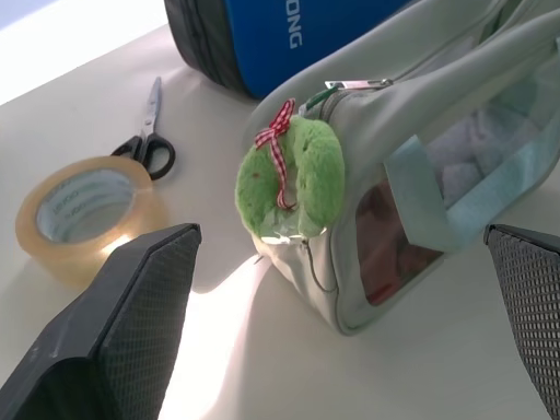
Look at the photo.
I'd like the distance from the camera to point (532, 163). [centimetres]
About 28.8 centimetres.
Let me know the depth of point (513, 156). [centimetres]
About 28.4 centimetres.
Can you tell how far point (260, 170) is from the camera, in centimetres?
About 20.0 centimetres.
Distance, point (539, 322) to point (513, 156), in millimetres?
About 241 millimetres.
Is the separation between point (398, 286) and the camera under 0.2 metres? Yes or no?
No.
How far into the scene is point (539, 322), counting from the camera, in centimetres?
About 7.8 centimetres.
